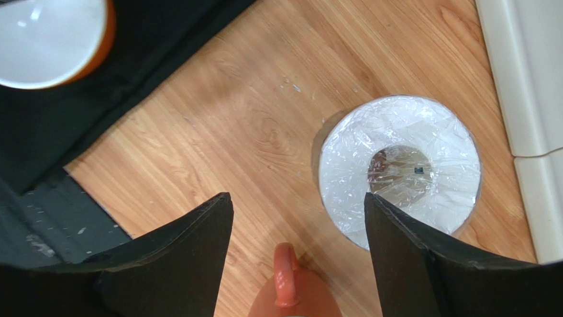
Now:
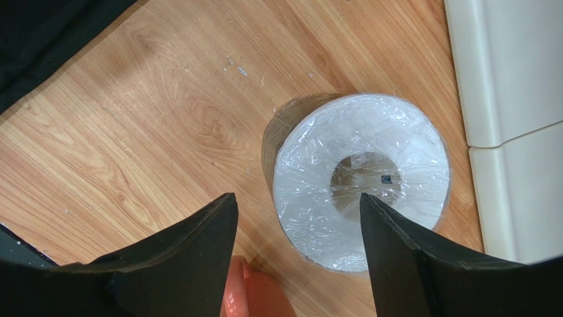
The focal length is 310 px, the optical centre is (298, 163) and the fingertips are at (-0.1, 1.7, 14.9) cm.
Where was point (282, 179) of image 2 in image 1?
[324, 172]
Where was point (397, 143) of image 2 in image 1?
[426, 136]
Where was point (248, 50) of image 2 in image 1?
[301, 70]
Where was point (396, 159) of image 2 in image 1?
[426, 151]
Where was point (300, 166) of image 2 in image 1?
[338, 158]
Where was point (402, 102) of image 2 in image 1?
[431, 102]
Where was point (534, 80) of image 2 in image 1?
out of view
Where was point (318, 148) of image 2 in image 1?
[355, 141]
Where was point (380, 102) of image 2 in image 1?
[410, 101]
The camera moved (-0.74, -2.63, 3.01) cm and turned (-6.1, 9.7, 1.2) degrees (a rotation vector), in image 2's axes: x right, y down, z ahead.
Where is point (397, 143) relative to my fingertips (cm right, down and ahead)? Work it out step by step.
In image 1: (426, 136)
Lens distortion: small
Corrected for the turn = (426, 136) rotated by (6.1, -9.7, -1.2) degrees = (369, 103)
Shift in y = 103 − 143 = -40 px
Pixels from centre = 103 − 163 = -60 px
Depth = (focal length × move down − pixels from centre × move ahead) ÷ shift = (310 × (-2.63) − (-60) × 3.01) ÷ (-40) = (-815.3 − (-180.6)) ÷ (-40) = -634.7 ÷ (-40) = 15.9 cm
Right of the camera = (x − centre x) × depth ÷ focal length = (397 − 298) × 15.9 ÷ 310 = 5.1 cm
Down from the camera = (y − centre y) × depth ÷ focal length = (143 − 163) × 15.9 ÷ 310 = -1.0 cm
Offset = (right, down, depth) − fingertips = (5.1, -1.0, 15.9) − (-0.1, 1.7, 14.9) = (5.2, -2.7, 1.0) cm
Would closing now pinch that exact spot? no
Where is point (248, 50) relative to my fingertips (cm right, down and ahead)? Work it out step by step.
In image 1: (301, 70)
Lens distortion: small
Corrected for the turn = (301, 70) rotated by (6.1, -9.7, -1.2) degrees = (245, 32)
Shift in y = 32 − 50 = -18 px
Pixels from centre = 32 − 163 = -131 px
Depth = (focal length × move down − pixels from centre × move ahead) ÷ shift = (310 × (-2.63) − (-131) × 3.01) ÷ (-18) = (-815.3 − (-394.31)) ÷ (-18) = -420.99 ÷ (-18) = 23.4 cm
Right of the camera = (x − centre x) × depth ÷ focal length = (248 − 298) × 23.4 ÷ 310 = -3.8 cm
Down from the camera = (y − centre y) × depth ÷ focal length = (50 − 163) × 23.4 ÷ 310 = -8.5 cm
Offset = (right, down, depth) − fingertips = (-3.8, -8.5, 23.4) − (-0.1, 1.7, 14.9) = (-3.7, -10.2, 8.5) cm
Would closing now pinch that exact spot? no
